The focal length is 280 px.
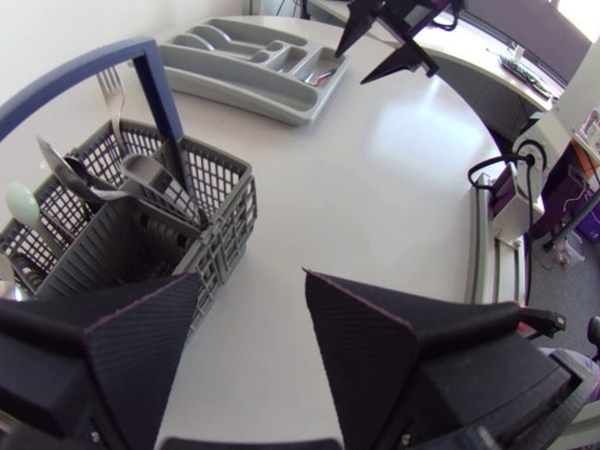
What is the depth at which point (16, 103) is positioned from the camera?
6.6 centimetres

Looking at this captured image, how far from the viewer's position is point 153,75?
0.139 meters

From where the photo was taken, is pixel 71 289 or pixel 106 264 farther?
pixel 106 264

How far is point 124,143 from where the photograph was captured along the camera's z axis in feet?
0.697

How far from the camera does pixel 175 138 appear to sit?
192 mm

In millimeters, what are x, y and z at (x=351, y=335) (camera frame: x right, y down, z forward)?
(15, 30, 72)

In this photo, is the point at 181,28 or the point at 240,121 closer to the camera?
the point at 240,121

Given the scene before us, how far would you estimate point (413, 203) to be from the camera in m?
0.359

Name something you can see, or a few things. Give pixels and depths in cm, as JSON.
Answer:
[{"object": "basket", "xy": [171, 216], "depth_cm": 17.4}, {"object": "fork", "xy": [113, 93], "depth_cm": 19.2}]

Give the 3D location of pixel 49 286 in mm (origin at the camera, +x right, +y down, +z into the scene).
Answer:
(-156, 44, 125)

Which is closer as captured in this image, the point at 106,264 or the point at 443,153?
the point at 106,264

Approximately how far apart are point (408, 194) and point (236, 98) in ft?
0.930

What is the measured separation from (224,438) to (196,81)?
458mm

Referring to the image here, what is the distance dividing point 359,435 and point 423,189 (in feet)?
1.200

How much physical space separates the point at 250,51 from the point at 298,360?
22.48 inches

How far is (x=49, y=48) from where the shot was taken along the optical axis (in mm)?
357

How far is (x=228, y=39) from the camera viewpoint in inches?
20.04

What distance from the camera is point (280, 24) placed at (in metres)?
0.680
